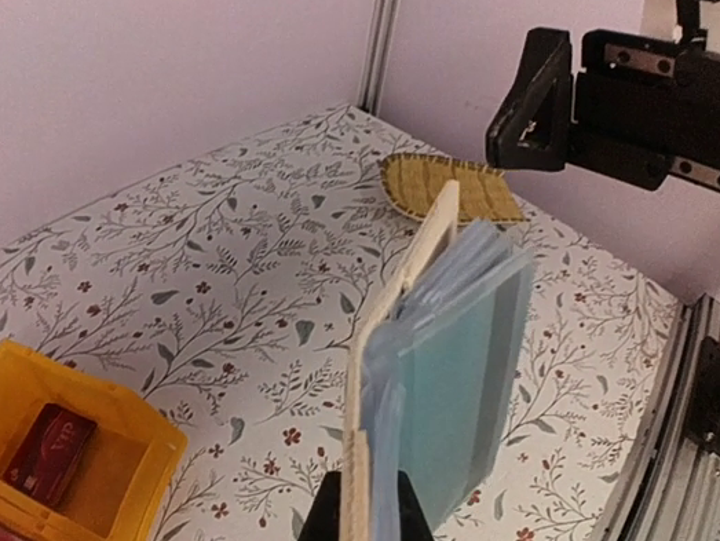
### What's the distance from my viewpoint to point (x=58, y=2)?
Around 38.1 cm.

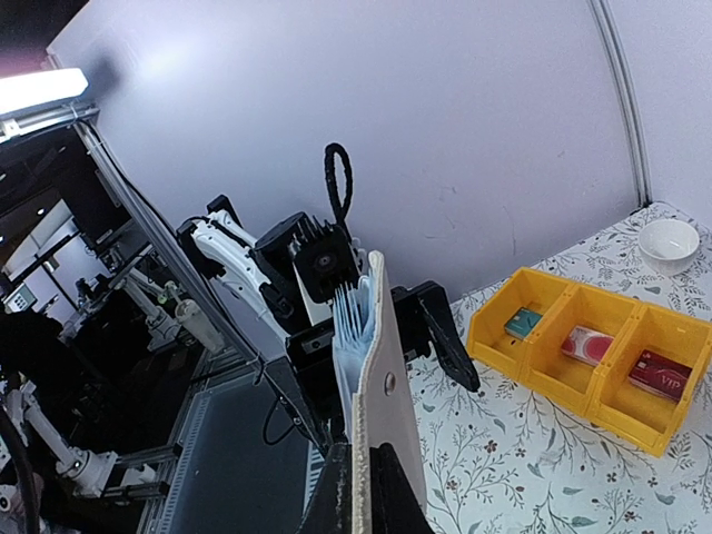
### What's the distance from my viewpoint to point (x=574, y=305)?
Around 51.7 cm.

